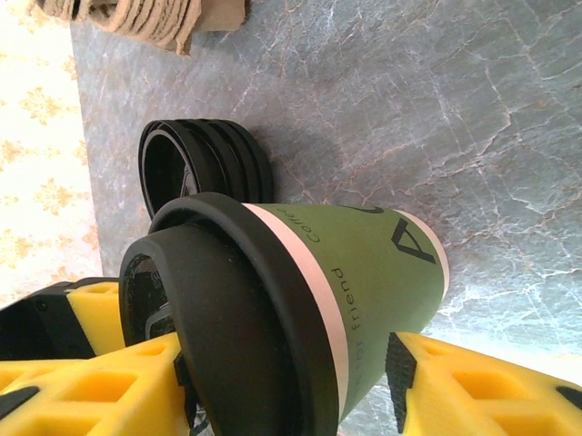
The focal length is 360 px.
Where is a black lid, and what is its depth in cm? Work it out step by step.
Location: (251, 331)
Edges: (191, 378), (298, 271)
Size in pixels = sqrt((298 - 191)**2 + (378 - 271)**2) = 151 px
True size ~ 3.1 cm
Depth = focal length * true size / size in pixels = 360 * 3.1 / 151 = 7.4 cm
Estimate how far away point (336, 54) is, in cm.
19.5
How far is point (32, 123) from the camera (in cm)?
54.2
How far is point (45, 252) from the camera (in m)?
0.546
